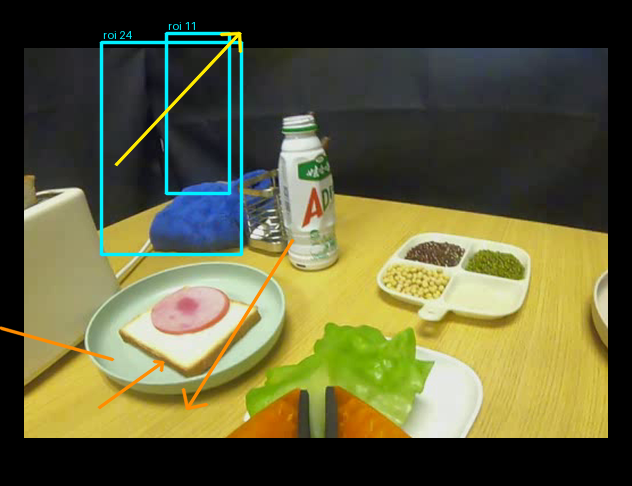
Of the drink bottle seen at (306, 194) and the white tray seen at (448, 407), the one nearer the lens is the white tray.
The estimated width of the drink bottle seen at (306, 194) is 7 centimeters.
